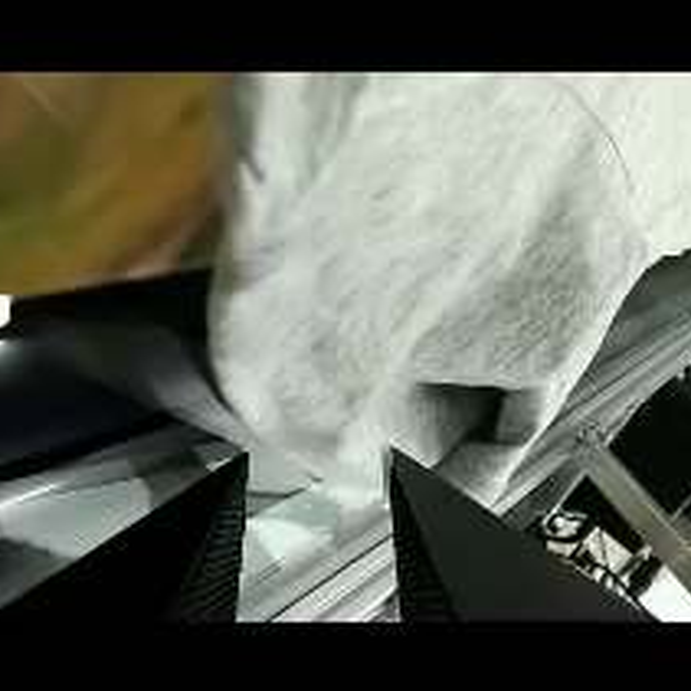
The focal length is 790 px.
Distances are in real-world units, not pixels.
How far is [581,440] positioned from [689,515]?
0.195m

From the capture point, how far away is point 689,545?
0.453 meters

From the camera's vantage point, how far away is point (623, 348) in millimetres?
604

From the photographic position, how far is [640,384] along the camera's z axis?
1.990 ft

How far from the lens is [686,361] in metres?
0.694

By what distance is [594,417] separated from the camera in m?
0.529

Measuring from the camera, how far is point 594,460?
1.609 ft

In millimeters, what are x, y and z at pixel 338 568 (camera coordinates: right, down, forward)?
(-3, 104, 364)

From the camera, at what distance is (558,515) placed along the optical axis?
2.239ft

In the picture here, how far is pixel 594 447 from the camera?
1.618ft

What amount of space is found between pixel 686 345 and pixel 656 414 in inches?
4.95

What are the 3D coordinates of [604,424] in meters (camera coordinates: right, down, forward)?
(0.175, 0.053, 0.540)

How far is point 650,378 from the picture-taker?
2.040ft

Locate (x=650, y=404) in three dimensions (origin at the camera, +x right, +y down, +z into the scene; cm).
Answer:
(23.9, 4.7, 62.8)
